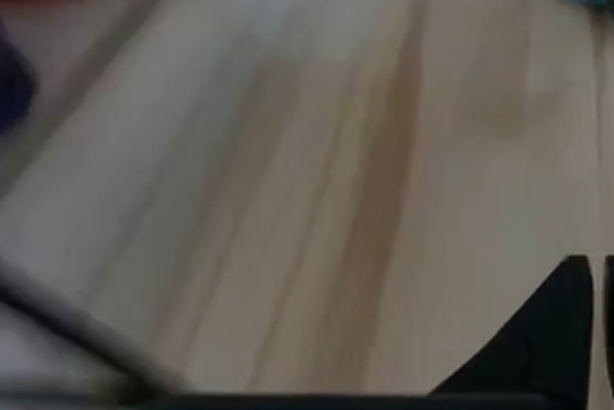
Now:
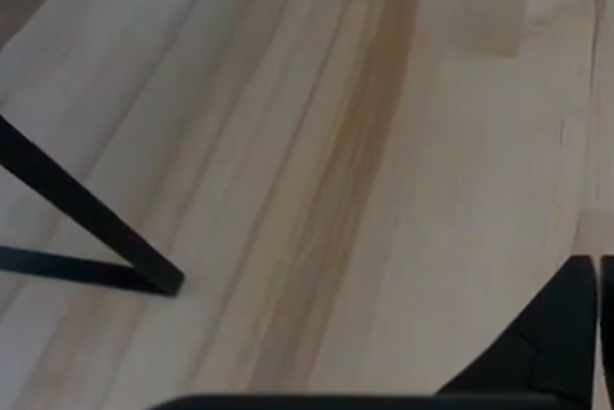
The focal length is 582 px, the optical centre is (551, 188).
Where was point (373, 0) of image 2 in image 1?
[375, 91]
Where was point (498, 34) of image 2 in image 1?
[501, 114]
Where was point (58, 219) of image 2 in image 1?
[62, 350]
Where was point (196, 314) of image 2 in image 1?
out of view
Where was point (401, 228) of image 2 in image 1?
[416, 323]
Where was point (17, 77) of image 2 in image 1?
[28, 199]
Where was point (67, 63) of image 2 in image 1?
[77, 180]
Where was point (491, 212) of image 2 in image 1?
[508, 298]
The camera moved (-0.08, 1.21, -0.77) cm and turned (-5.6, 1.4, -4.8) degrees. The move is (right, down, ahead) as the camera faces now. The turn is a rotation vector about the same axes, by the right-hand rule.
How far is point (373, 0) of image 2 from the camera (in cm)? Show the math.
In image 1: (375, 91)
Lens distortion: small
With the camera's turn undone = (375, 91) rotated by (5.6, -1.4, 4.8) degrees = (367, 15)
Disparity in y = 15 - 0 = 15 px
Pixels from centre = 15 - 188 = -173 px
Depth = (focal length * move down - pixels from centre * move ahead) / disparity = (582 * 1.21 - (-173) * (-0.77)) / 15 = (704.22 - 133.21) / 15 = 571.01 / 15 = 38.1 cm
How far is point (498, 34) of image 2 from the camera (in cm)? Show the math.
In image 1: (501, 114)
Lens distortion: small
With the camera's turn undone = (501, 114) rotated by (5.6, -1.4, 4.8) degrees = (495, 50)
Disparity in y = 50 - 34 = 16 px
Pixels from centre = 50 - 188 = -138 px
Depth = (focal length * move down - pixels from centre * move ahead) / disparity = (582 * 1.21 - (-138) * (-0.77)) / 16 = (704.22 - 106.26) / 16 = 597.96 / 16 = 37.4 cm
